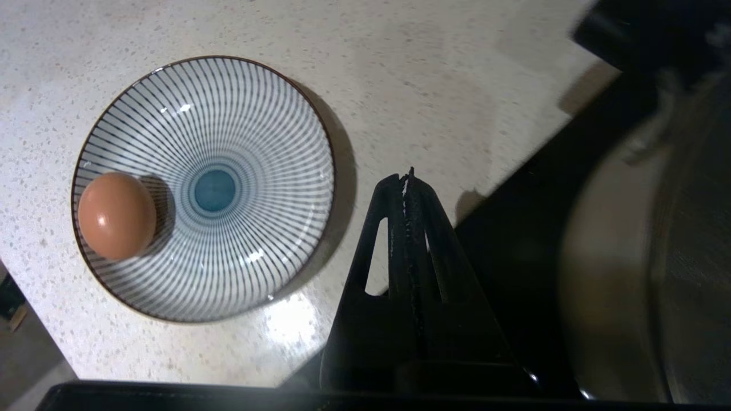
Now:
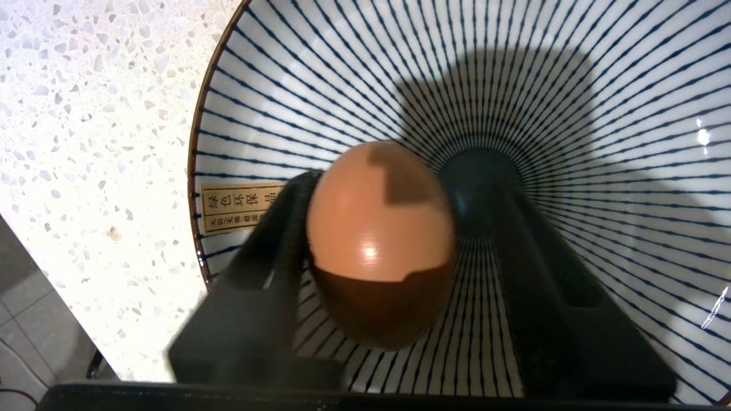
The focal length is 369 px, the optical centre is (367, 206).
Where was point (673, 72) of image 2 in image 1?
[277, 125]
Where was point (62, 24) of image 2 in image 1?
[25, 148]
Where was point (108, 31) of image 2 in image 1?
[45, 148]
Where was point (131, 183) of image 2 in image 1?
[50, 214]
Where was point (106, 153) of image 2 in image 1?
[40, 202]
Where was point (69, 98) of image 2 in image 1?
[25, 179]
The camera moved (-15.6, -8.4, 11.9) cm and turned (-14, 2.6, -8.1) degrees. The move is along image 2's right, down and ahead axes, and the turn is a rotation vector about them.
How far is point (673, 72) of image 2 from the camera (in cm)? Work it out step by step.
Same point in image 1: (277, 125)
Lens distortion: small
Corrected for the turn = (277, 125) rotated by (14, -2.6, 8.1) degrees = (270, 6)
Disparity in x = 270 - 673 = -403 px
Pixels from centre = 270 - 367 = -97 px
Depth = (focal length * move right - pixels from centre * move ahead) / disparity = (369 * (-15.6) - (-97) * 11.9) / (-403) = (-5756.4 - (-1154.3)) / (-403) = -4602.1 / (-403) = 11.4 cm
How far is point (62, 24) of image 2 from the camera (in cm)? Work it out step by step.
Same point in image 1: (25, 148)
Lens distortion: small
Corrected for the turn = (25, 148) rotated by (14, -2.6, 8.1) degrees = (-22, -13)
Disparity in x = -22 - 62 = -84 px
Pixels from centre = -22 - 367 = -389 px
Depth = (focal length * move right - pixels from centre * move ahead) / disparity = (369 * (-15.6) - (-389) * 11.9) / (-84) = (-5756.4 - (-4629.1)) / (-84) = -1127.3 / (-84) = 13.4 cm
